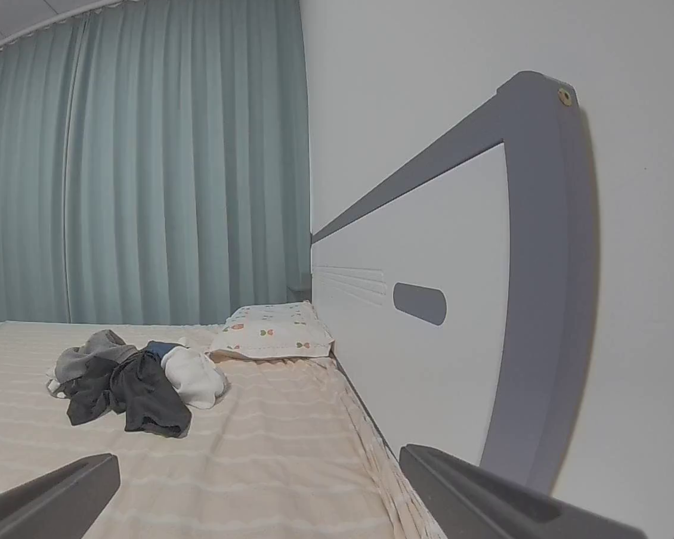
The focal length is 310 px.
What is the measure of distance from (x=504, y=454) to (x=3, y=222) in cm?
297.3

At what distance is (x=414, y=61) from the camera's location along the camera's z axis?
1.322 feet

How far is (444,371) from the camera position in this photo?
0.331m

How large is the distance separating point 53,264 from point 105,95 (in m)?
1.292

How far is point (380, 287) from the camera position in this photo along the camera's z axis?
55.5cm

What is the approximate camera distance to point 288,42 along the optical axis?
188.8cm

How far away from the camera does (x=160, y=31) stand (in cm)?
171.4

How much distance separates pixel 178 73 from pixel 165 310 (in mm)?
1646

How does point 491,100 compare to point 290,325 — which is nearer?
point 491,100

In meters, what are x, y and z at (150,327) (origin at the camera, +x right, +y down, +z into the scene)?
(-0.985, 0.301, 1.424)

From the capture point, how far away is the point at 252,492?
357 millimetres

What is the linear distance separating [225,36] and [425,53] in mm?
2159

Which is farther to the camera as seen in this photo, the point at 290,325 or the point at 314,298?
the point at 314,298

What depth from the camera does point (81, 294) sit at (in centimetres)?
164.1

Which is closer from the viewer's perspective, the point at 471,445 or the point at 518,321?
the point at 518,321

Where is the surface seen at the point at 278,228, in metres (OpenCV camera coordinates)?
(-0.360, -0.261, 1.940)

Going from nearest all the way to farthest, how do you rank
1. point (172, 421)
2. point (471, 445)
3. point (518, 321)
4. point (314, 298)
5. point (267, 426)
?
point (518, 321)
point (471, 445)
point (172, 421)
point (267, 426)
point (314, 298)

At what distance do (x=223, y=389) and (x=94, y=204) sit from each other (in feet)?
5.996

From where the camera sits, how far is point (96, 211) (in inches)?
65.27

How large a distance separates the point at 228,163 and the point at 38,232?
150.8cm

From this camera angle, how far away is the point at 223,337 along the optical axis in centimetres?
97.4

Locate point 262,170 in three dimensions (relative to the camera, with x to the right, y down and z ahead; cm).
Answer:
(-45.2, -63.3, 189.6)

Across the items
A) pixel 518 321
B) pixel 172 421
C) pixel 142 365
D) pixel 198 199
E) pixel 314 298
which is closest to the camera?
pixel 518 321
